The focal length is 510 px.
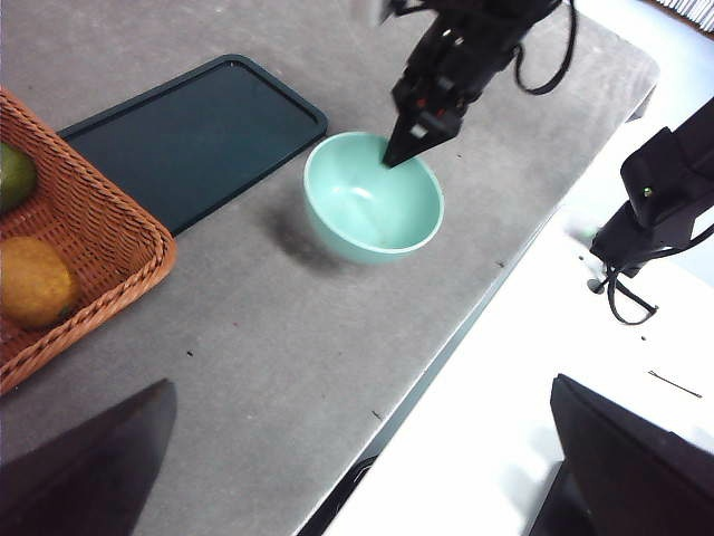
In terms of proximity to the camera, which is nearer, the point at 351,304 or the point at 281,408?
the point at 281,408

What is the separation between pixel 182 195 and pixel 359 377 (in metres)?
0.244

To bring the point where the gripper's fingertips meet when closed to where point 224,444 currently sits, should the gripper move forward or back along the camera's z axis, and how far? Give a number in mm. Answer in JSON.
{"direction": "forward", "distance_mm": 251}

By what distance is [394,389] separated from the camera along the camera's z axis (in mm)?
429

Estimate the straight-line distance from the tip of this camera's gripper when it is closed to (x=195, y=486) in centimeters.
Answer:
28.9

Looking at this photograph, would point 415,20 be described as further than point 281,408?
Yes

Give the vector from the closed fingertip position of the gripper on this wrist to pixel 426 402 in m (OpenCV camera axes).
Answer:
(0.051, 0.084, 0.307)

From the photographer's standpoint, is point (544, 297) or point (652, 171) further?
point (544, 297)

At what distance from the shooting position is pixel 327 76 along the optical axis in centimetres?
64.7

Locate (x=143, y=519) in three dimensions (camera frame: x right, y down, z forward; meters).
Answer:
(-0.147, 0.167, 0.337)

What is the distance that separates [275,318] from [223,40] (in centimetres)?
39.9

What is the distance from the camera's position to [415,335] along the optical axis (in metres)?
0.463

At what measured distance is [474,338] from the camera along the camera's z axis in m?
0.476

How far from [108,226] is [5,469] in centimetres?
36.5

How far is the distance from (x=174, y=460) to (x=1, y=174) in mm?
259

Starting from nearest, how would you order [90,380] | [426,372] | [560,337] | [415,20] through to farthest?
[90,380], [426,372], [560,337], [415,20]

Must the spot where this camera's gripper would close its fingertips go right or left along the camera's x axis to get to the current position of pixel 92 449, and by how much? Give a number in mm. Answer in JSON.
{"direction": "left", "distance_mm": 49}

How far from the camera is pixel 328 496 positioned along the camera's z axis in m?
0.376

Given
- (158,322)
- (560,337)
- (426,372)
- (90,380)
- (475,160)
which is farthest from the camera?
(475,160)

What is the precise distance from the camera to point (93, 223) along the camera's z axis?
16.37 inches

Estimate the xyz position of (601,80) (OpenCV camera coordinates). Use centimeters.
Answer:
(36.8, -29.2, 79.3)

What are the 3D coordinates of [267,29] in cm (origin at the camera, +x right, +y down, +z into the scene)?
(-13.0, -31.7, 67.5)

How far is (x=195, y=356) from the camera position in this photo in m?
0.406

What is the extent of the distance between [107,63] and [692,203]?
0.613 metres

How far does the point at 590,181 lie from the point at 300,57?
0.404 meters

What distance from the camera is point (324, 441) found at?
0.391 metres

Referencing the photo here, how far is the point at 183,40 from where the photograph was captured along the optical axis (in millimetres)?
623
